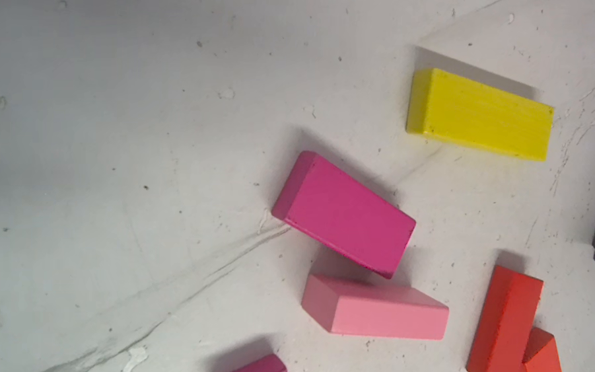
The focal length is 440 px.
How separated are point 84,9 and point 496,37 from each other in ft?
0.617

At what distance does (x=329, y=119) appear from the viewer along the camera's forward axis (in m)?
0.192

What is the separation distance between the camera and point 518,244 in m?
0.250

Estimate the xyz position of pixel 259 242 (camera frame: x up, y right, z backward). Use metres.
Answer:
(-0.022, -0.014, -0.187)

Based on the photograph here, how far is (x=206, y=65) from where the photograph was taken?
171 millimetres

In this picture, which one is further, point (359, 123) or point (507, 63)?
point (507, 63)

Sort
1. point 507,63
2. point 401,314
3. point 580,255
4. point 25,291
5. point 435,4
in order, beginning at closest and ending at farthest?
point 25,291 → point 401,314 → point 435,4 → point 507,63 → point 580,255

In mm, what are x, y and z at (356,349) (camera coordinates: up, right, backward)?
(-74, 30, -212)

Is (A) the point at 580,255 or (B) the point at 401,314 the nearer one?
(B) the point at 401,314

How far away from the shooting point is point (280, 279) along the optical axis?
19.2 centimetres

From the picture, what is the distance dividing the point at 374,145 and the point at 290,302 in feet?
0.249

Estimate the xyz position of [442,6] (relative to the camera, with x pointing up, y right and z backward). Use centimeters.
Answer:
(8.1, 7.1, -20.9)

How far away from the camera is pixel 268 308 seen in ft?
0.627

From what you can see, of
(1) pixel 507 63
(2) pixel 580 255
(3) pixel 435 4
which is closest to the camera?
(3) pixel 435 4

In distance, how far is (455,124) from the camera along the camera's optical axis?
202 mm

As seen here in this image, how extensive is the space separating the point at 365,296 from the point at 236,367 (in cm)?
6.0

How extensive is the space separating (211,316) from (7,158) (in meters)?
0.084

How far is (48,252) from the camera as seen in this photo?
159 millimetres

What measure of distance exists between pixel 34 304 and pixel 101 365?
0.030 m

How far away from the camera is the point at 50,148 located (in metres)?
0.156

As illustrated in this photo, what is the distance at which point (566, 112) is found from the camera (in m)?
0.254

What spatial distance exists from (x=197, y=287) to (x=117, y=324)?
0.095 feet
